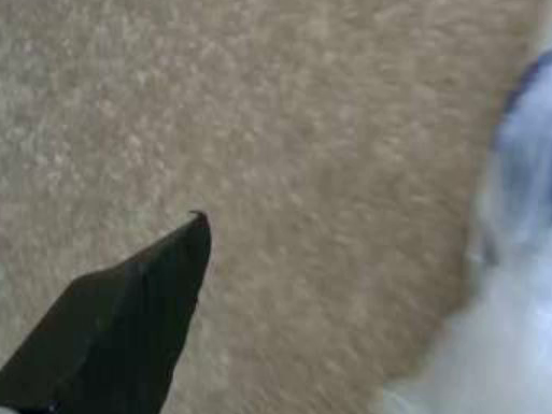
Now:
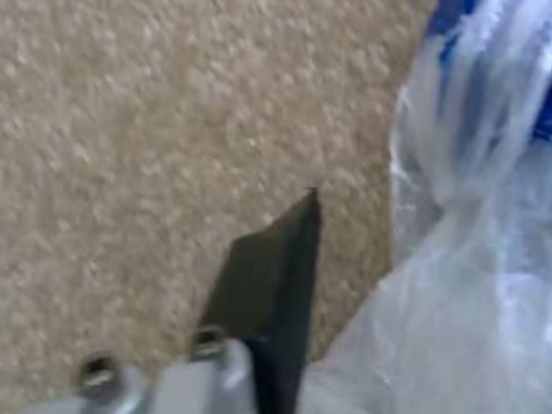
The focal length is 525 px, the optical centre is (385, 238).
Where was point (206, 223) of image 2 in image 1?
[384, 256]
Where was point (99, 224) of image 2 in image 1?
[306, 250]
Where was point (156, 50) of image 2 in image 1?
[350, 127]
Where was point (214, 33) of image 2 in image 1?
[392, 117]
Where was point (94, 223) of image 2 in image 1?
[302, 249]
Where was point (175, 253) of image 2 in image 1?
[359, 276]
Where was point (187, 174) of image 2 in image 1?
[370, 219]
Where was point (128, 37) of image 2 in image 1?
[330, 117]
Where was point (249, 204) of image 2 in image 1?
[413, 245]
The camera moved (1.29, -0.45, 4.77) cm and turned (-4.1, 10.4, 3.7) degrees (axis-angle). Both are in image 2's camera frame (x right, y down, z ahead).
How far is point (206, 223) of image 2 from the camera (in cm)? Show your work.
Same point in image 1: (384, 256)
Lens distortion: small
Without the rotation = (384, 256) rotated by (4.1, -10.4, -3.7) degrees = (288, 221)
Disparity in x = 288 - 206 = 82 px
Pixels from centre = 288 - 385 = -97 px
Depth = (focal length × move right - pixels from centre × move ahead) / disparity = (525 × 1.29 - (-97) × 4.77) / 82 = (677.25 - (-462.69)) / 82 = 1139.94 / 82 = 13.9 cm
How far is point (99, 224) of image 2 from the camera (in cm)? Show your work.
Same point in image 1: (306, 250)
Lens distortion: small
Without the rotation = (306, 250) rotated by (4.1, -10.4, -3.7) degrees = (204, 221)
Disparity in x = 204 - 99 = 105 px
Pixels from centre = 204 - 385 = -181 px
Depth = (focal length × move right - pixels from centre × move ahead) / disparity = (525 × 1.29 - (-181) × 4.77) / 105 = (677.25 - (-863.37)) / 105 = 1540.62 / 105 = 14.7 cm
